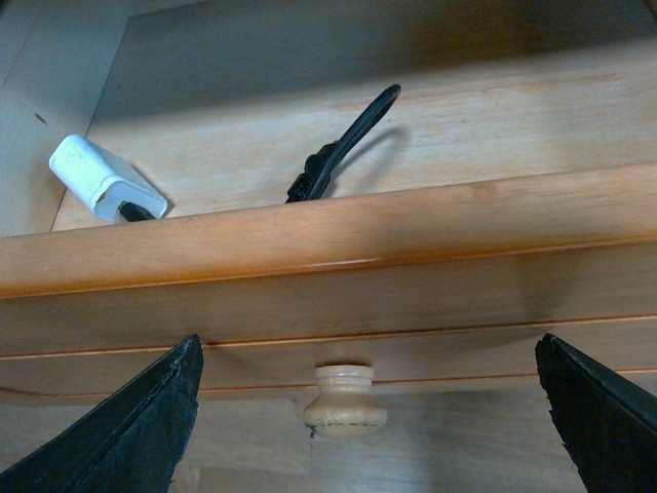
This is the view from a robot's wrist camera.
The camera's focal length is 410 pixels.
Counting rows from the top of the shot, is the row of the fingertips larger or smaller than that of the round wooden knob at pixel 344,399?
smaller
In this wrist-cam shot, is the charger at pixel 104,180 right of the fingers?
no
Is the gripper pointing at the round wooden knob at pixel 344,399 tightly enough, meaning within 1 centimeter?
no
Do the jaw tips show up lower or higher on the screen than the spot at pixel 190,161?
lower
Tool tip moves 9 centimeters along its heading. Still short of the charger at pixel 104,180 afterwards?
yes
